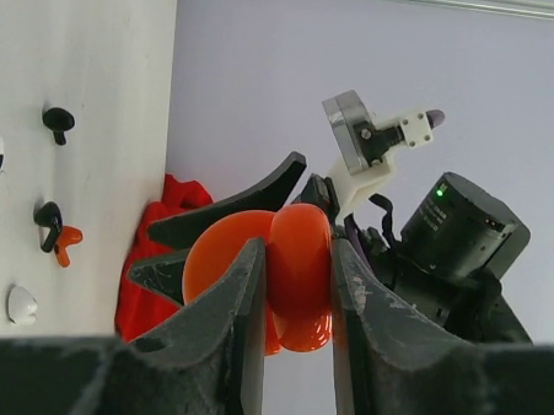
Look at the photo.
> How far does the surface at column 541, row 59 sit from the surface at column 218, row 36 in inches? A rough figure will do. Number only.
23
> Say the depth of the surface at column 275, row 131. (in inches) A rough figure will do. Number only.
32
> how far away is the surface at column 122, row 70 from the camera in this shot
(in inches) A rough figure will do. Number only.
18
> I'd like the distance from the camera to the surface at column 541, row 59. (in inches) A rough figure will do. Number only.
33
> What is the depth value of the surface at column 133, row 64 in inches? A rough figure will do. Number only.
19
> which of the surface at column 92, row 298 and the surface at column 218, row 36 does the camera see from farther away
surface at column 218, row 36
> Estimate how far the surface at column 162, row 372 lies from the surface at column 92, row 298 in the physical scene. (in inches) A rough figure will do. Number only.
16
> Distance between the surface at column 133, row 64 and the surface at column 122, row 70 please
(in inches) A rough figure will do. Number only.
2
